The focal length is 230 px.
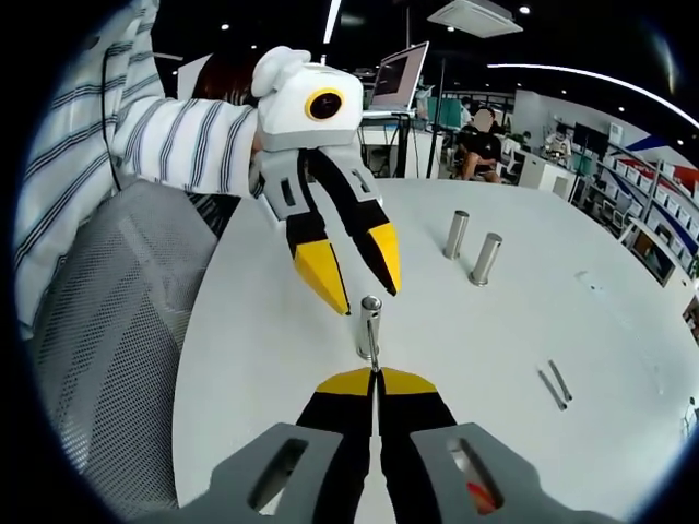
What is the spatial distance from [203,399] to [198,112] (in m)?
0.274

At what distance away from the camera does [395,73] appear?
554 millimetres

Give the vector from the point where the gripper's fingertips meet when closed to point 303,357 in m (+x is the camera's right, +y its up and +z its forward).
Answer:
(-0.056, -0.015, 0.054)

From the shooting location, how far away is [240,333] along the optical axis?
0.629 ft

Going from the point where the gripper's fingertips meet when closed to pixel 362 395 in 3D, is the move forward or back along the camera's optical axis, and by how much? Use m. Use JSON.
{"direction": "back", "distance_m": 0.043}

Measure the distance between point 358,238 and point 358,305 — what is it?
0.301ft

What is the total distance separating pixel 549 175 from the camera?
231.6 centimetres

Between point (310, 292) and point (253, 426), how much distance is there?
14.9 cm

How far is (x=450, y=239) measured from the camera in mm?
289

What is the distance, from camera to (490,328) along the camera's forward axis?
207mm

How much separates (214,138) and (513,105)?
649.6 centimetres

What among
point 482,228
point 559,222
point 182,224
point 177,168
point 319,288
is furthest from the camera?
point 559,222

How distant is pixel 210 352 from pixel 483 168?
2378mm

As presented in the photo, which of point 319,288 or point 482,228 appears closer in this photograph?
point 319,288

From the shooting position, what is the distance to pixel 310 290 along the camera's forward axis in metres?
0.242

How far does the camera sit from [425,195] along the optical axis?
1.583ft

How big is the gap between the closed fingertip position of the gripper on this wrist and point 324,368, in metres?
0.063

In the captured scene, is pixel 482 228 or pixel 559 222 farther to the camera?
pixel 559 222

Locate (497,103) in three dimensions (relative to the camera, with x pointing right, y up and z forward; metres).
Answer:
(3.296, 4.071, 3.955)

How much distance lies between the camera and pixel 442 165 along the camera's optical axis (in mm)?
2140

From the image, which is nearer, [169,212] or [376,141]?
[169,212]

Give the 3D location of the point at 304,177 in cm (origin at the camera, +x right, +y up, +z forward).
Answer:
(-4.5, 6.7, 15.9)

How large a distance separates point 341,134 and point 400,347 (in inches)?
7.18

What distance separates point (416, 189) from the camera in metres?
0.513

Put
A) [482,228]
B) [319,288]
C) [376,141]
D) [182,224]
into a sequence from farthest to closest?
[376,141]
[482,228]
[182,224]
[319,288]

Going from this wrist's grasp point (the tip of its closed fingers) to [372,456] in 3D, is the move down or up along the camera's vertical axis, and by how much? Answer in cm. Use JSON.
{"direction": "down", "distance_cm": 6.6}

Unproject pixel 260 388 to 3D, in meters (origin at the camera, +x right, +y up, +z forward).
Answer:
(-0.083, -0.097, 0.152)
